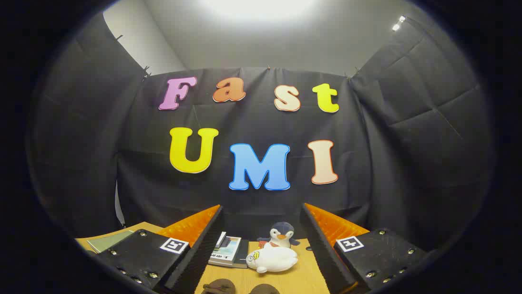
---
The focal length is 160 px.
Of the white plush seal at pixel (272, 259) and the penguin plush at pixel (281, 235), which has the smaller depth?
The white plush seal, by the look of it.

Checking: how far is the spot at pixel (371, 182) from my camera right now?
It's roughly 77.8 centimeters from the lens.

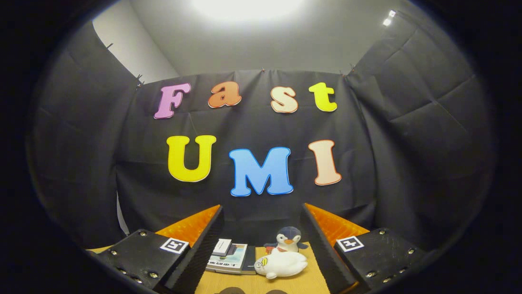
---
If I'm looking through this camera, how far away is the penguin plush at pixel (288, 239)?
I'd estimate 50.6 centimeters.

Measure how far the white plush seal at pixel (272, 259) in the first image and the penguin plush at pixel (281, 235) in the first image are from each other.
Roughly 13.8 centimeters.

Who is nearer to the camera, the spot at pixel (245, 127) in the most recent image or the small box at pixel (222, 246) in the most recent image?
It looks like the small box at pixel (222, 246) in the most recent image is nearer.

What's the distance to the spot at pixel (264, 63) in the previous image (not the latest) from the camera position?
Estimated at 202.7 centimeters.

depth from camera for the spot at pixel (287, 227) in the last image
Roughly 54.4 centimeters.

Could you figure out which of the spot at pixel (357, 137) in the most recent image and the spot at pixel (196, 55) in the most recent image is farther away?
The spot at pixel (196, 55) in the most recent image is further away.

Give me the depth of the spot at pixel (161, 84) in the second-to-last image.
Somewhere near 101.7 centimeters.

